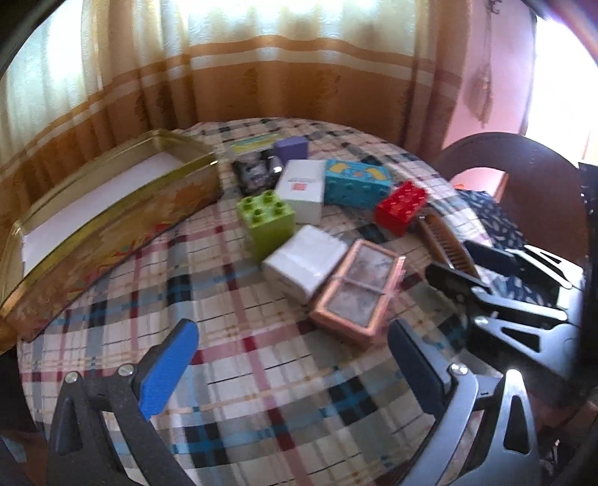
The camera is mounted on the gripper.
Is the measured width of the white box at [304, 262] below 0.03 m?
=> No
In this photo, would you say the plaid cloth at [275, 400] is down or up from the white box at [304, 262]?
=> Down
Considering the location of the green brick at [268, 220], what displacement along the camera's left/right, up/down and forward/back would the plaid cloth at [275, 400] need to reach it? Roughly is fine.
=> Left: 0.01 m, up: 0.10 m, forward: 0.04 m
